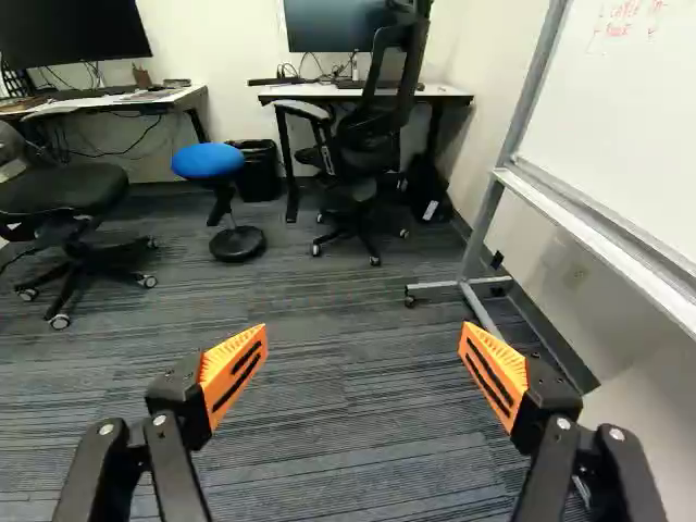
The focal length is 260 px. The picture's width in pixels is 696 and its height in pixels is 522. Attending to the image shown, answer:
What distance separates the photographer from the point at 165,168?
2.047m

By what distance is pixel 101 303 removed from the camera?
125.2 cm

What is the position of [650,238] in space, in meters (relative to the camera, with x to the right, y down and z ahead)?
(0.571, -0.067, 0.489)

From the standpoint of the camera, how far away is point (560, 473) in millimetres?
85

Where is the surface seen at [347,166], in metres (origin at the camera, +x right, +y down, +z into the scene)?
(-0.050, -0.499, 1.215)

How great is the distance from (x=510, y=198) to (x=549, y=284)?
464 millimetres

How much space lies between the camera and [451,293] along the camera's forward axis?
1.345 metres

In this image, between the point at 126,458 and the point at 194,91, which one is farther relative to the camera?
the point at 194,91

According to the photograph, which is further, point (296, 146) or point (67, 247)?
point (296, 146)

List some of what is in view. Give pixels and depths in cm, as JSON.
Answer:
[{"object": "blue stool", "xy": [209, 162], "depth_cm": 112.2}, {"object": "black chair", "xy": [370, 131], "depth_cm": 112.9}, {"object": "wheeled stand", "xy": [479, 285], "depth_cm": 128.6}]

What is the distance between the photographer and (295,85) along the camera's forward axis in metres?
1.628

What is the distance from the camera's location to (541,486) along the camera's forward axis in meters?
0.081

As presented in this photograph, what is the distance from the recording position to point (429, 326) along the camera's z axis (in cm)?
118.3

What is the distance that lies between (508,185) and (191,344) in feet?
4.397

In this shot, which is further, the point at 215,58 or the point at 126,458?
the point at 215,58

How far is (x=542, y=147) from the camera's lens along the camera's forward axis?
73.3 cm

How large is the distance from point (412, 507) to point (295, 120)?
7.287ft

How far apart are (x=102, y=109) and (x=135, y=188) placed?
104.5 cm
